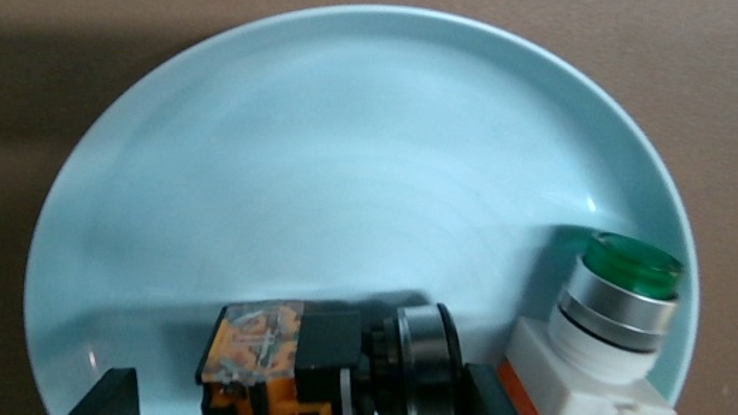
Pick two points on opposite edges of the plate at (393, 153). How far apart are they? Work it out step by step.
Physical size: about 17.5 cm
Edge pixels: (30, 254), (694, 254)
Size in the image = 694 - 30 = 664 px
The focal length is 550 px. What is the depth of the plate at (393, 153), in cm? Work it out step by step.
Distance from the camera = focal length * physical size / size in the image = 550 * 17.5 / 664 = 14.5 cm
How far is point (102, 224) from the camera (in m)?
0.15
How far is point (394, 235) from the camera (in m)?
0.16
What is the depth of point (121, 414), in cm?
13.8
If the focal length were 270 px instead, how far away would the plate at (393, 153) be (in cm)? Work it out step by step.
Distance from the camera = focal length * physical size / size in the image = 270 * 17.5 / 664 = 7.1 cm
